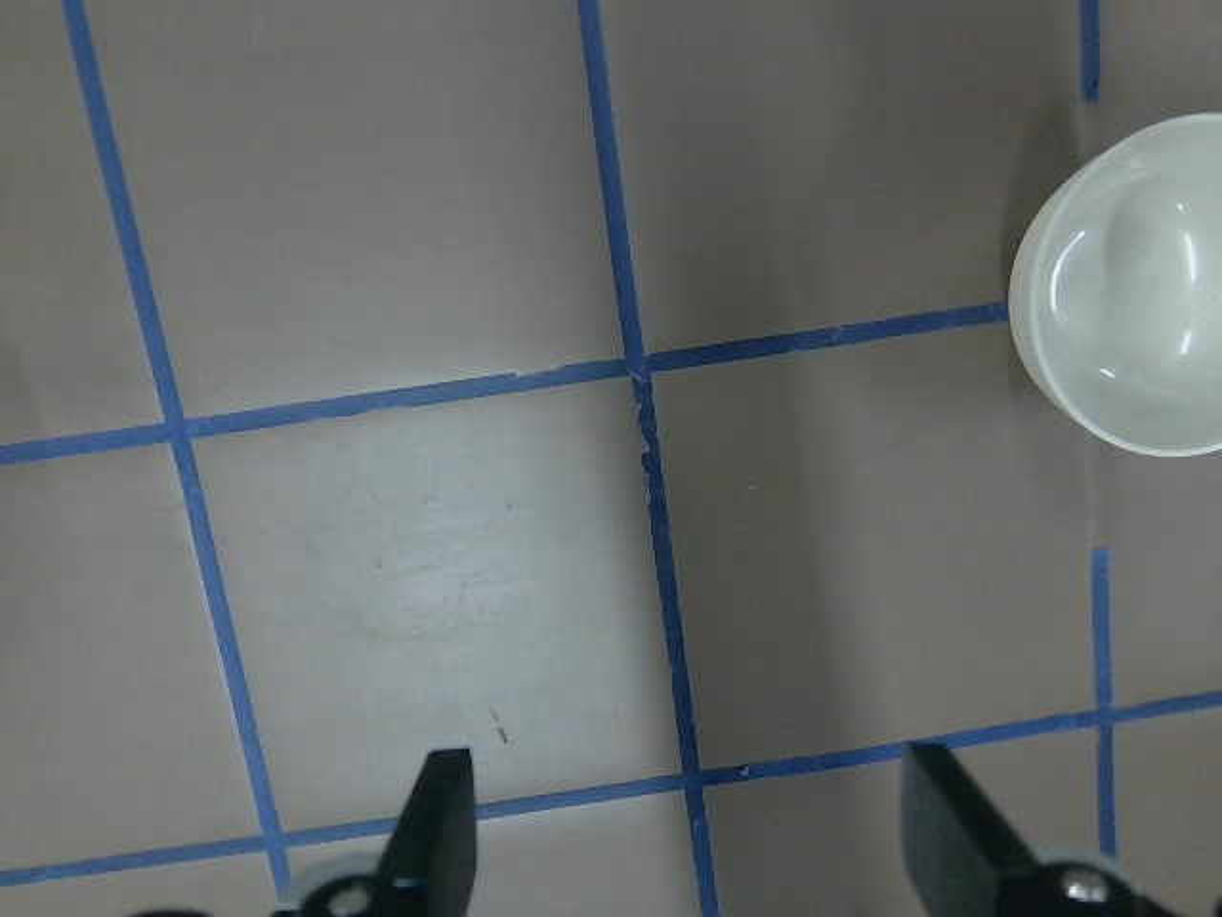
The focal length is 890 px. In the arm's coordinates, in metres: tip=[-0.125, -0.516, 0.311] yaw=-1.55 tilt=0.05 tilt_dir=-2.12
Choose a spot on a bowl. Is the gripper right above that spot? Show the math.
Bowl: pixel (1117, 266)
Where the gripper would land: (618, 487)
Gap right in the picture ≈ 0.261 m
Gap up in the picture ≈ 0.111 m
Picture right, in the arm's axes = (cos(yaw), sin(yaw)) = (cos(-1.55), sin(-1.55)) = (0.021, -1.000)
Picture up, in the arm's axes = (-sin(yaw), cos(yaw)) = (1.000, 0.021)
Move = gap right · picture right + gap up · picture up = 0.261 · (0.021, -1.000) + 0.111 · (1.000, 0.021) = (0.116, -0.259) m
Goal = tip + move = (-0.125, -0.516) + (0.116, -0.259) = (-0.009, -0.775) m
Distance to move = √(0.116² + (-0.259)²) = 0.284 m
Lined up (within 0.02 m)? 0.284 ≥ 0.02, so no
